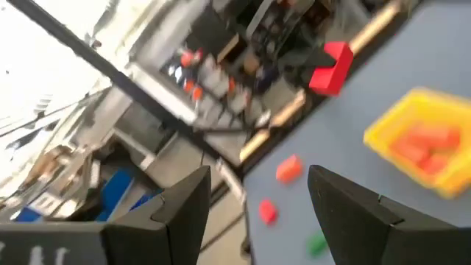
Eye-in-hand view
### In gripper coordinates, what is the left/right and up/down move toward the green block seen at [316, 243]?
Move 127 millimeters right and 262 millimeters down.

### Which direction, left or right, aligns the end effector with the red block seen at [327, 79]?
Right, as far as I can tell.

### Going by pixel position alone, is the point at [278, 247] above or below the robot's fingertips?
The point at [278, 247] appears below the robot's fingertips in the image.

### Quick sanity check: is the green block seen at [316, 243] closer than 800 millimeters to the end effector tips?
Yes

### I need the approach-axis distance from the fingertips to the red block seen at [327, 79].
About 202 millimeters.

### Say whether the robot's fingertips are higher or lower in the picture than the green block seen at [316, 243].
The robot's fingertips are higher in the picture.

